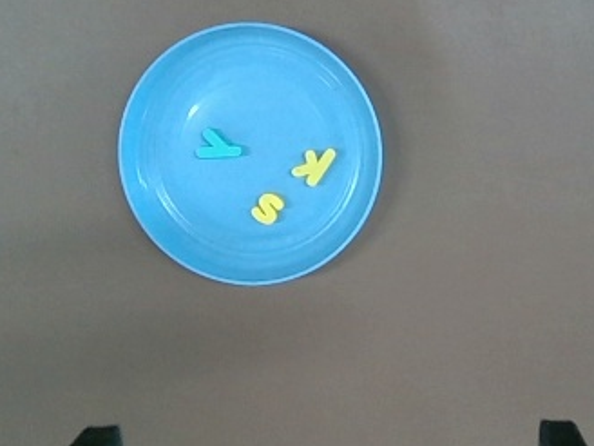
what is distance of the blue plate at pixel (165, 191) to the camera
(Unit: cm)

~56.0 cm

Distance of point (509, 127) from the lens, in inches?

~20.9 in

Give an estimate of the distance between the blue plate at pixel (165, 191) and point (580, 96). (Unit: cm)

~33.1 cm

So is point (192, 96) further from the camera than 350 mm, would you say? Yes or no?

yes

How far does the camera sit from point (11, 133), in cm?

~57.2 cm

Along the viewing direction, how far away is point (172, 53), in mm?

~525 mm

